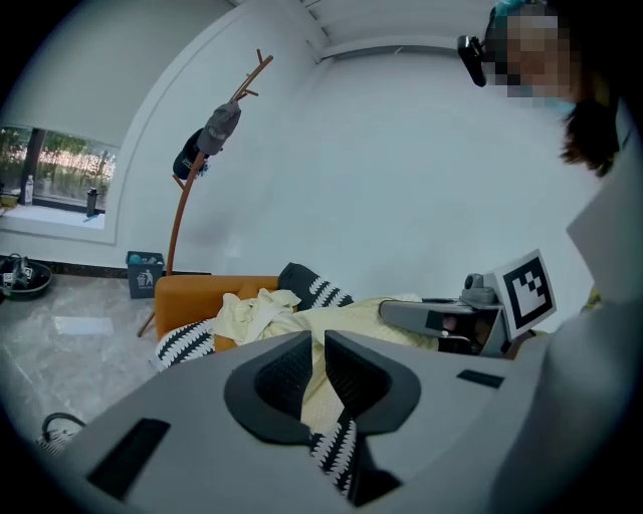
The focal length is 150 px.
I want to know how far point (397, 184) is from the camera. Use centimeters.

65.5 cm

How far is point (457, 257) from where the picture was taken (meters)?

0.507 m

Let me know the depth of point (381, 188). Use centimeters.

69.3 cm

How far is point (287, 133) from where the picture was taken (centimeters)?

106.8 cm

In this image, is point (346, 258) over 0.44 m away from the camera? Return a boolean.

true

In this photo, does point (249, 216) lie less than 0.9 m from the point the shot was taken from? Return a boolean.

false

